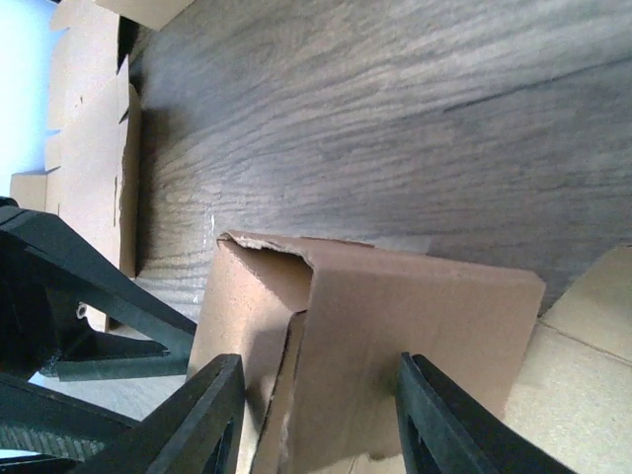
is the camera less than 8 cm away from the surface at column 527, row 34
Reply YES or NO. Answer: NO
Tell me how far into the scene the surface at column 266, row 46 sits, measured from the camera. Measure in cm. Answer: 26.0 cm
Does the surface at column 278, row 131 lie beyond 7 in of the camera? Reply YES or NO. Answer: YES
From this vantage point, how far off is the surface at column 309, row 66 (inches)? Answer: 9.0 in
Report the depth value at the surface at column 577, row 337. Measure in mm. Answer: 129 mm
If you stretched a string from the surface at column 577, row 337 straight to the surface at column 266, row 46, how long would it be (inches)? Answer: 9.5 in
